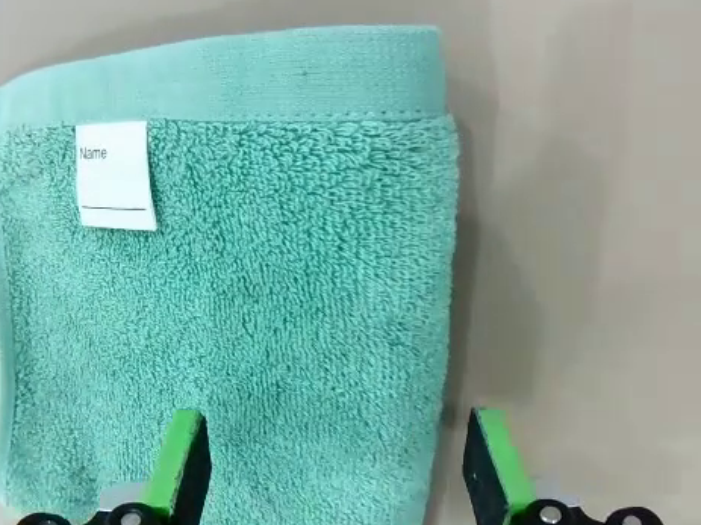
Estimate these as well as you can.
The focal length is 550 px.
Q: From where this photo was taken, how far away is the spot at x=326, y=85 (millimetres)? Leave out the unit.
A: 118
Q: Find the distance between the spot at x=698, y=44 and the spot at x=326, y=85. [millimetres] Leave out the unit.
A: 96
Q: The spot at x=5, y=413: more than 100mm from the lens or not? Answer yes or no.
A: yes
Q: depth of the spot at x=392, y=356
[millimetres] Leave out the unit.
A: 130
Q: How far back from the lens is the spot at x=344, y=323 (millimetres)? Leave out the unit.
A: 130
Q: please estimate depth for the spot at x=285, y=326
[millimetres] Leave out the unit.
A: 133
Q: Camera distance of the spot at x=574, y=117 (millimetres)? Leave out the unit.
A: 128
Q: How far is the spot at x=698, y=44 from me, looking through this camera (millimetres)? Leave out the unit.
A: 112
